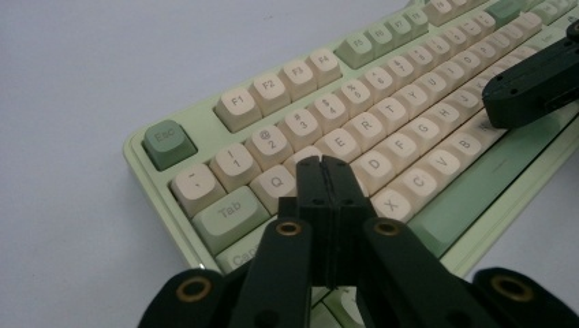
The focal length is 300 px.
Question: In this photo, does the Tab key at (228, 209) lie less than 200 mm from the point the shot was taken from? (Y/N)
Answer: Y.

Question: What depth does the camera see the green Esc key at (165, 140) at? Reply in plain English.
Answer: From the lens, the green Esc key at (165, 140) is about 131 mm away.

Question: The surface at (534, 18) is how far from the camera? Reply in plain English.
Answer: In this image, the depth of the surface at (534, 18) is roughly 221 mm.

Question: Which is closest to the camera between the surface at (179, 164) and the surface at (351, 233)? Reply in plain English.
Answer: Of the surface at (179, 164) and the surface at (351, 233), the shallower in depth is the surface at (351, 233).

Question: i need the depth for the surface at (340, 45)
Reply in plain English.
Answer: Measured from the camera, the surface at (340, 45) is 182 mm away.

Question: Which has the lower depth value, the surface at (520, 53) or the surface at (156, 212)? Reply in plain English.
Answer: Between the surface at (520, 53) and the surface at (156, 212), the one closer to the camera is the surface at (156, 212).

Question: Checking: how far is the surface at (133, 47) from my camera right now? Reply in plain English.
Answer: The surface at (133, 47) has a depth from the camera of 227 mm.

